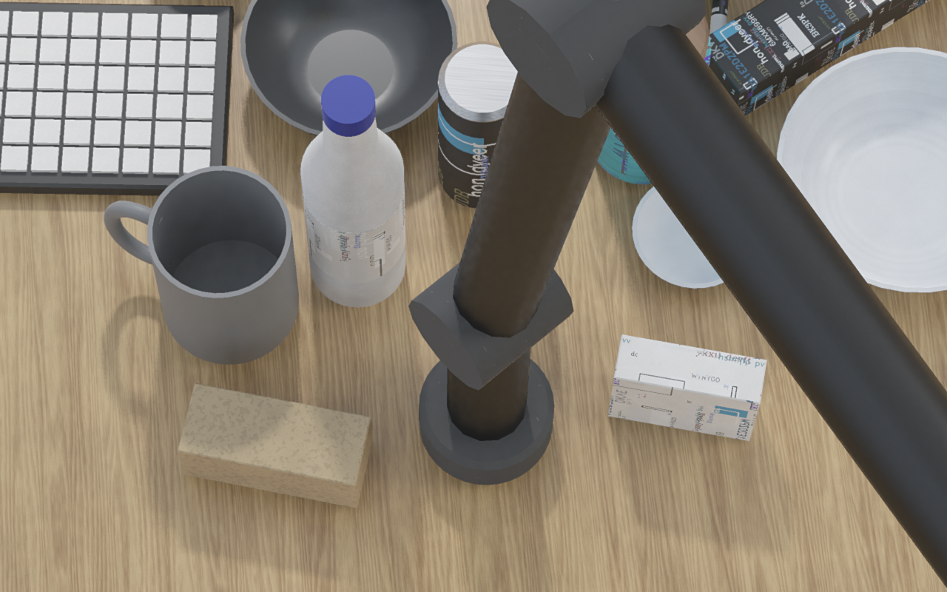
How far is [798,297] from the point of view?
1.23 metres

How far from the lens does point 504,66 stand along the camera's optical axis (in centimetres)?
178.5

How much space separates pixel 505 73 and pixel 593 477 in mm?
252

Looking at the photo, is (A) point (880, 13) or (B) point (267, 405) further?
(A) point (880, 13)

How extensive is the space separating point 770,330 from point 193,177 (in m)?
0.62

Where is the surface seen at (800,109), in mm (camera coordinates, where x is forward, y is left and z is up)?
(1879, -204, 116)

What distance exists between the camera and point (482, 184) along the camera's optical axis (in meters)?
1.86

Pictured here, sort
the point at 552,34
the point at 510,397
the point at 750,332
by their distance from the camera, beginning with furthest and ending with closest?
the point at 750,332 > the point at 510,397 > the point at 552,34

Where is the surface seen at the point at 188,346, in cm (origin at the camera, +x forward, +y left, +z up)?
(184.7, 17.5, -3.1)

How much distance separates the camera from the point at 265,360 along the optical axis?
73.05 inches

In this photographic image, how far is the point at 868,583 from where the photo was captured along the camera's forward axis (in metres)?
1.81

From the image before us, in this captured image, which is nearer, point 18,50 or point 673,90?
point 673,90

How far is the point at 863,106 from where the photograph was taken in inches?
75.12

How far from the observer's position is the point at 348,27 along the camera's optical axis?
193.9cm

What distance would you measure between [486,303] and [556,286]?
0.07 m

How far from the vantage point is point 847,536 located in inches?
71.52

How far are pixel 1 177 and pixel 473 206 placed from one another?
0.30 m
